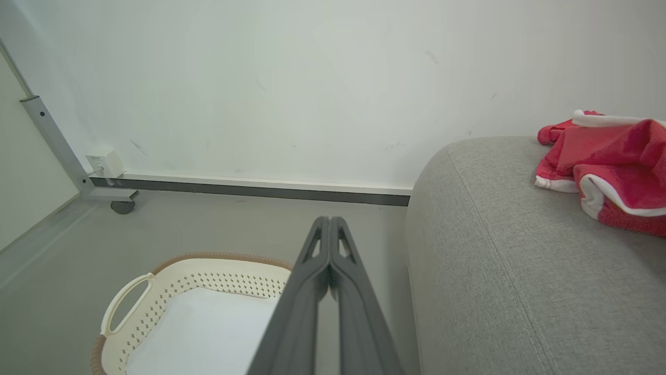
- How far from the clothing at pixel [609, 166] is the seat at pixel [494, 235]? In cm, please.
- 11.6 centimeters
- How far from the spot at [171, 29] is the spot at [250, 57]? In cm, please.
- 20.5 centimeters
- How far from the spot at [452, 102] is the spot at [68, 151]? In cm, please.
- 109.9 centimeters
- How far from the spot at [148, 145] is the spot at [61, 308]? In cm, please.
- 51.6 centimeters
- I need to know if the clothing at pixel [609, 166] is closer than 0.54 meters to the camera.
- Yes
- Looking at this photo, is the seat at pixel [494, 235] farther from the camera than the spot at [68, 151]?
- No
